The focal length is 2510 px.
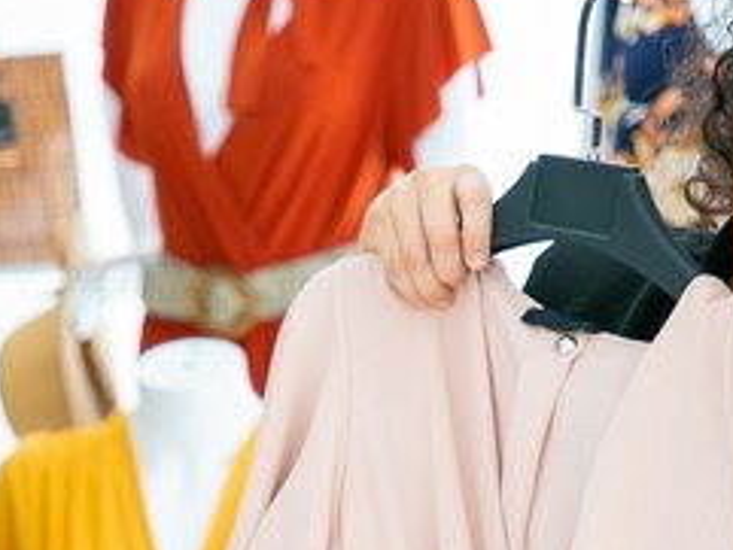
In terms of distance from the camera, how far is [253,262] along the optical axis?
318 cm

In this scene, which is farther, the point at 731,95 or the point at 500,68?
the point at 500,68

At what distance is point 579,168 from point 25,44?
2.61 metres

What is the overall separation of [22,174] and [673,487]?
2.14 meters

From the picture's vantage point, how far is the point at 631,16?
10.3ft

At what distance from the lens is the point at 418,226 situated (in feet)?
5.38

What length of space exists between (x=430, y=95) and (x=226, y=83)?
0.27 metres

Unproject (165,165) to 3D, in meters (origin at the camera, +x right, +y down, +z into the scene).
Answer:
(-0.26, -0.14, 3.23)

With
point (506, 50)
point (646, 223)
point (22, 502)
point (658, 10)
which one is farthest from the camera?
point (506, 50)

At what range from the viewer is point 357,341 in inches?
65.6

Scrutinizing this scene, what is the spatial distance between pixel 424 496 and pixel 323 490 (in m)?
0.07

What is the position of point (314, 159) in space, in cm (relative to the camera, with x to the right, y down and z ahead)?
(-7, -14, 317)

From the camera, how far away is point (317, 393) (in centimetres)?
168

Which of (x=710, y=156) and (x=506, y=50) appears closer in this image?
(x=710, y=156)

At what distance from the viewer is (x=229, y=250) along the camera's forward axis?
3.18m

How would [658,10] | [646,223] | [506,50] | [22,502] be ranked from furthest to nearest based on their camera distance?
[506,50], [658,10], [22,502], [646,223]

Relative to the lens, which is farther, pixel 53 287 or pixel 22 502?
pixel 53 287

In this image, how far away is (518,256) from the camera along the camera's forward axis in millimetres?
3865

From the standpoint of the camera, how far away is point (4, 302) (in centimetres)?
374

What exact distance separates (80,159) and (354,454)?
2644 mm

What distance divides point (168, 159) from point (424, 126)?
1.09 feet

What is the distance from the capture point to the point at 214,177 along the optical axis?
3.19 meters

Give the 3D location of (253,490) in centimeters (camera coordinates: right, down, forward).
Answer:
(-8, 14, 167)
